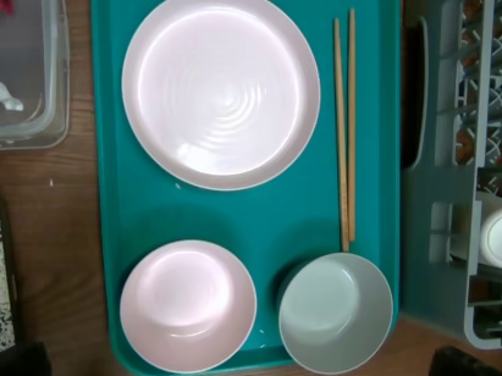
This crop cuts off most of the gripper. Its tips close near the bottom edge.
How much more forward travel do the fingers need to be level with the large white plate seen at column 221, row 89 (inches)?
Roughly 12.9 in.
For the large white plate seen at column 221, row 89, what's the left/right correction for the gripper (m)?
Left 0.018 m.
